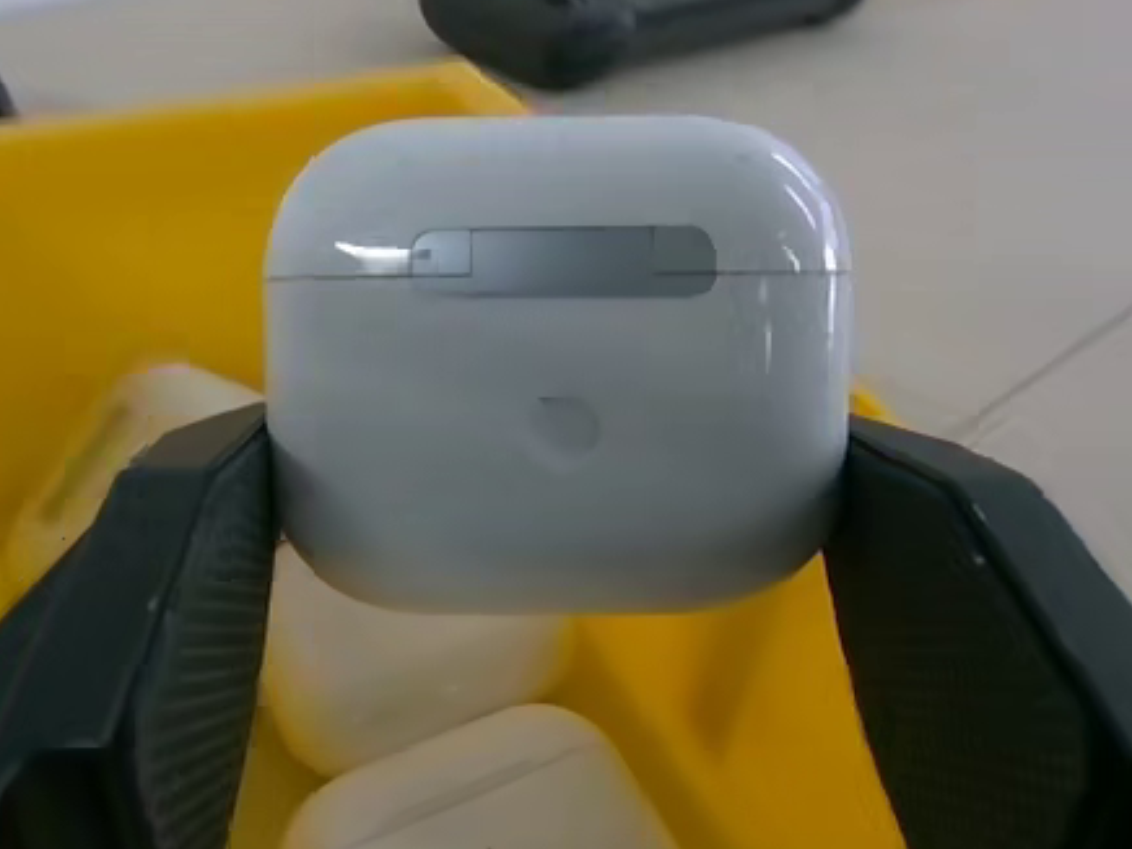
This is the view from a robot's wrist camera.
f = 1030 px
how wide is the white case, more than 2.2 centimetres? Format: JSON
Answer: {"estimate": true}
